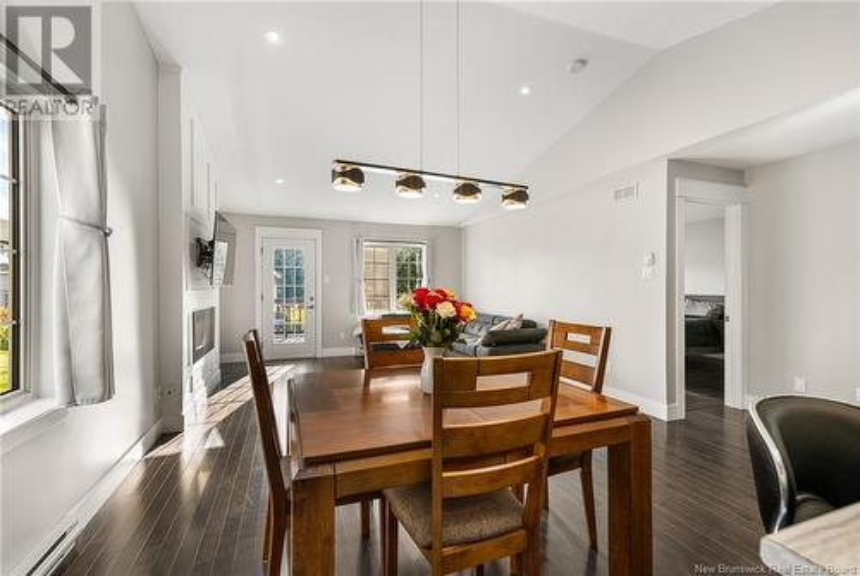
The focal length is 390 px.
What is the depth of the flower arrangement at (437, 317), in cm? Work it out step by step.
Opposite edges: (408, 311), (476, 311)
Physical size ≈ 30.5 cm
Size in the image = 476 - 408 = 68 px
Depth = focal length · physical size / size in the image = 390 · 30.5 / 68 = 174.9 cm
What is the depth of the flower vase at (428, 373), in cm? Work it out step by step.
Opposite edges: (434, 346), (430, 393)
Physical size ≈ 21.2 cm
Size in the image = √((434 - 430)² + (393 - 346)²) = 47 px
Depth = focal length · physical size / size in the image = 390 · 21.2 / 47 = 175.9 cm
